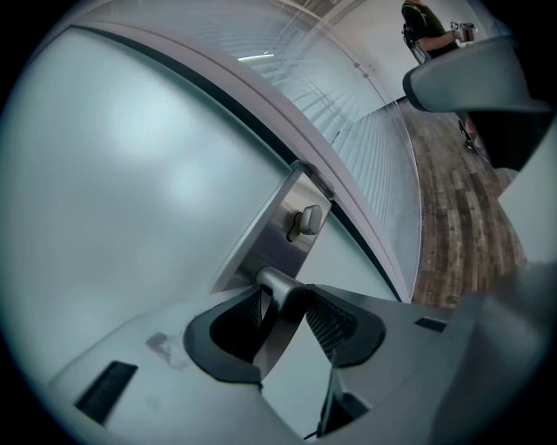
From where this photo was taken, how far away is the steel plate? Round it. Roughly 12 cm.
